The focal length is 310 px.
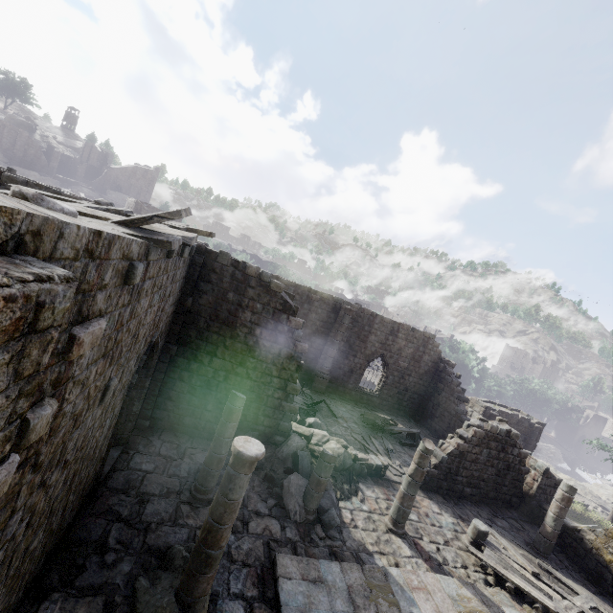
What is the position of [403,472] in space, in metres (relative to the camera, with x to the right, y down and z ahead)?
(4.61, 7.87, 14.52)

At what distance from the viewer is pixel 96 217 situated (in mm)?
6496

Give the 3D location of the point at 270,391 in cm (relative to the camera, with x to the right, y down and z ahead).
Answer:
(-142, 335, 1210)

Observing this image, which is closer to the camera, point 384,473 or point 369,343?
point 384,473

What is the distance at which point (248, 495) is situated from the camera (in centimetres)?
993

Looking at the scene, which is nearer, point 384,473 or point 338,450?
point 338,450

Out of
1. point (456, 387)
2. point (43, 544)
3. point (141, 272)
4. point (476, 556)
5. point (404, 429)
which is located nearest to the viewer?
point (141, 272)

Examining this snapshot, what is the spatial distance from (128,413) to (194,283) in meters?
4.61

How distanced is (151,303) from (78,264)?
4253 mm

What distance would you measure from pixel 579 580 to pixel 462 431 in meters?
6.50

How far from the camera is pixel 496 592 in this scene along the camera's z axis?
9398mm

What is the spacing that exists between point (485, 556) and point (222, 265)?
13.5m

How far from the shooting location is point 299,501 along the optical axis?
9.94 meters

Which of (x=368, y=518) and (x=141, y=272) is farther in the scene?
(x=368, y=518)

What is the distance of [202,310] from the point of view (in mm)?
11211

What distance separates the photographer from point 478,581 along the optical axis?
33.0 feet

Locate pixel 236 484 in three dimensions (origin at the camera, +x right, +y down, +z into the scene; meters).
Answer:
(-1.25, 3.17, 5.46)

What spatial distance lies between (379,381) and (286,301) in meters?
15.3

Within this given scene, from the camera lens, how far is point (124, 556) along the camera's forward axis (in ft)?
22.5

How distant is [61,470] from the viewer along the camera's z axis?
196 inches

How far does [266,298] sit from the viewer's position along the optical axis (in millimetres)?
11562

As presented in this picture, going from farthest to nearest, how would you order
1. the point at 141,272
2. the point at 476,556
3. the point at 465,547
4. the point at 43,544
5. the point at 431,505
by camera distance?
1. the point at 431,505
2. the point at 465,547
3. the point at 476,556
4. the point at 43,544
5. the point at 141,272

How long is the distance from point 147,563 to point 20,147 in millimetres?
80237
